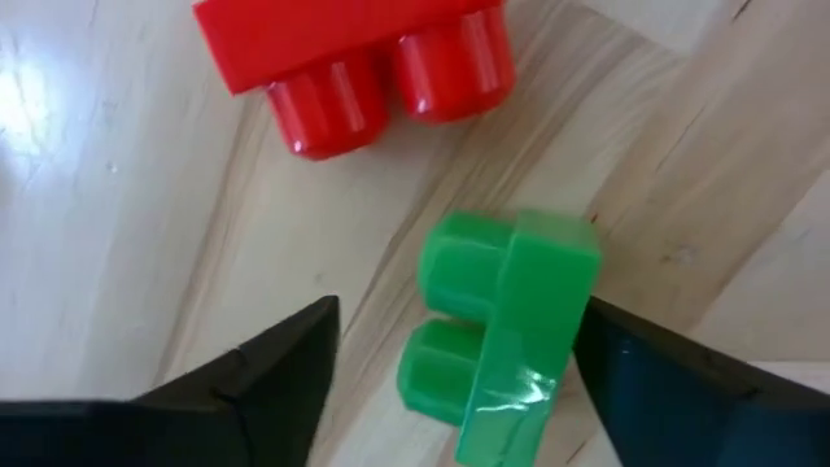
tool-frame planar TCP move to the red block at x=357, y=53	left 2.3 cm; up 6.1 cm
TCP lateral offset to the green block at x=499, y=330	right 0.7 cm
